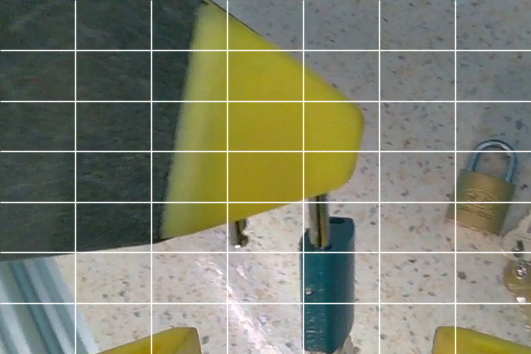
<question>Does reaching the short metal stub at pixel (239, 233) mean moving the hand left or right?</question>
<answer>left</answer>
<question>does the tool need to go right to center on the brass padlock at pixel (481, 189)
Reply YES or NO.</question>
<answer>YES</answer>
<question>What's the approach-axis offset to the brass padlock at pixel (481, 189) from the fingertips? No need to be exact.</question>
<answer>0.10 meters</answer>
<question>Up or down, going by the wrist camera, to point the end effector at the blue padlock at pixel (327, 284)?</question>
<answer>up</answer>
